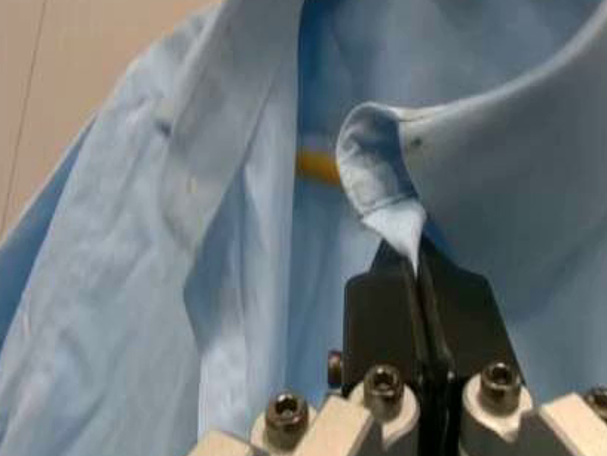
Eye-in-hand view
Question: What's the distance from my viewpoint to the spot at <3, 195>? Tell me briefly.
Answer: Roughly 384 mm.

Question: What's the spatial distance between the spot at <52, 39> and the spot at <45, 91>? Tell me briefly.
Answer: Straight line: 30 mm.

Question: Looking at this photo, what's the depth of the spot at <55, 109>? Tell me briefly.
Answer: Roughly 398 mm from the viewpoint.

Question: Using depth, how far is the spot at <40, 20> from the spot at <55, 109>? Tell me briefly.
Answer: Best guess: 49 mm.

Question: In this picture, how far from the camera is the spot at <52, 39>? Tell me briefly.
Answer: Estimated at 395 mm.

